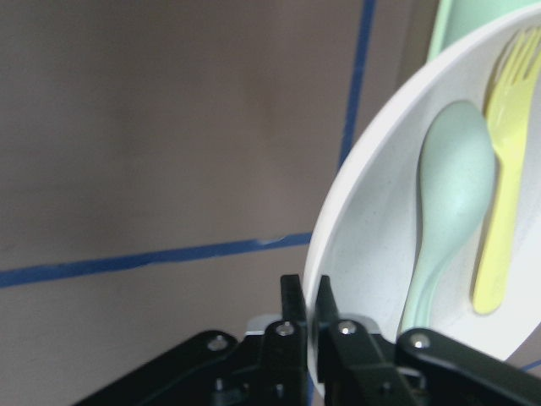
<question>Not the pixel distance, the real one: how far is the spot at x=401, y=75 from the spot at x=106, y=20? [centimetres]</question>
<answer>~19.8 centimeters</answer>
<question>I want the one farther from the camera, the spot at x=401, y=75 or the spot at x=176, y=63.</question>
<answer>The spot at x=401, y=75 is the more distant one.</answer>
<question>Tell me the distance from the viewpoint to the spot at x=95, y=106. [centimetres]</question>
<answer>The depth is 21.3 centimeters.</answer>
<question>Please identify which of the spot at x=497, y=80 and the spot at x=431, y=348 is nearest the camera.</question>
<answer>The spot at x=431, y=348, it seems.</answer>
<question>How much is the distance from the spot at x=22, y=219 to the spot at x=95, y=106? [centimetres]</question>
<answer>Around 7.4 centimeters, point to point.</answer>
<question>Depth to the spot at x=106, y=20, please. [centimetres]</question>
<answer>Approximately 20.2 centimeters.</answer>
